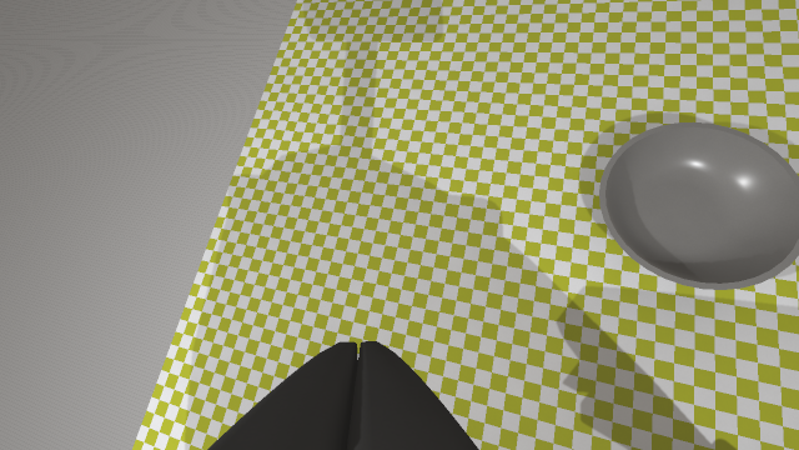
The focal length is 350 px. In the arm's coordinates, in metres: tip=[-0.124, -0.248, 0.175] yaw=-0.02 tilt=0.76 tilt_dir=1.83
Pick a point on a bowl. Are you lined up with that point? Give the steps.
Bowl: at (703, 205)
Where the gripper would land if lowered vertically: (410, 350)
Gap right in the image ~ 0.165 m
Gap up in the image ~ 0.073 m
Image right, in the arm's axes = (cos(yaw), sin(yaw)) = (cos(-0.02), sin(-0.02)) = (1.000, -0.020)
Image up, in the arm's axes = (-sin(yaw), cos(yaw)) = (0.020, 1.000)
Move = gap right * image right + gap up * image up = 0.165 * (1.000, -0.020) + 0.073 * (0.020, 1.000) = (0.166, 0.070) m
New position = tip + move = (-0.124, -0.248) + (0.166, 0.070) = (0.042, -0.178) m
Length of the move = sqrt(0.166**2 + 0.070**2) = 0.180 m
Lined up (within 0.02 m)? 0.180 >= 0.02, so no
